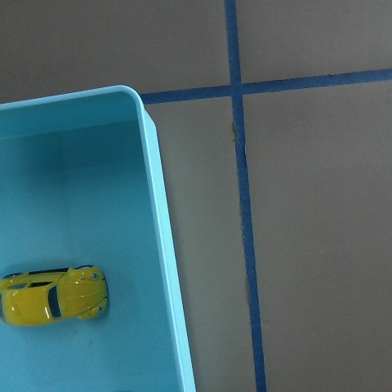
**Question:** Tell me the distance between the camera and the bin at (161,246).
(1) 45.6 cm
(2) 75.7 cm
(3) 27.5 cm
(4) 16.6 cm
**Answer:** 3

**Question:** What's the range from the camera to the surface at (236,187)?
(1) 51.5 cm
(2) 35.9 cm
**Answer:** 2

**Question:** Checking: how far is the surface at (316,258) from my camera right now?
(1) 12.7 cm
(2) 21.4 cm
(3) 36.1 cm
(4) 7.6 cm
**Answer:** 3

